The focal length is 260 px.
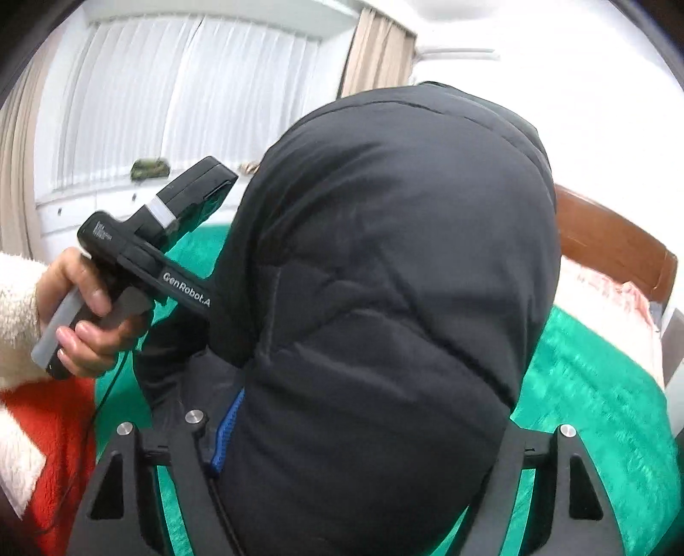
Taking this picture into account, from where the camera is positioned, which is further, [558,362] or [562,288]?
[562,288]

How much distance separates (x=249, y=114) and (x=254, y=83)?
342 millimetres

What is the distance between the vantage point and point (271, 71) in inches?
69.06

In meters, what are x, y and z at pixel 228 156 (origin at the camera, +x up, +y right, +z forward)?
(1.234, -1.058, 1.998)

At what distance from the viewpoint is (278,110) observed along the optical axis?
2.01m

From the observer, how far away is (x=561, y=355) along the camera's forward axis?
546mm

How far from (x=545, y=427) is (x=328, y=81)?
100.91 inches

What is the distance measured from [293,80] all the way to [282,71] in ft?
0.47

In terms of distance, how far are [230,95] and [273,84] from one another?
16.56 inches

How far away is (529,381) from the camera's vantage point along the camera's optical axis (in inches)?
17.41

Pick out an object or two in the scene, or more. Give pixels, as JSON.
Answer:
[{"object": "green blanket", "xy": [599, 406]}, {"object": "brown wooden headboard", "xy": [611, 244]}, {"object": "pale pillow", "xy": [599, 295]}]

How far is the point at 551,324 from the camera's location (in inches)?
27.81

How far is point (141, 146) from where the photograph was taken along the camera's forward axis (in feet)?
5.65

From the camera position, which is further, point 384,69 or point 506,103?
point 384,69

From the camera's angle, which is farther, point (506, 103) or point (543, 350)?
point (506, 103)

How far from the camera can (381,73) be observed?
1.62 meters

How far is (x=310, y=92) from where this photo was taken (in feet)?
6.33

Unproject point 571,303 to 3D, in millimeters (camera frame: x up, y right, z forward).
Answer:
(-50, 1037, 878)
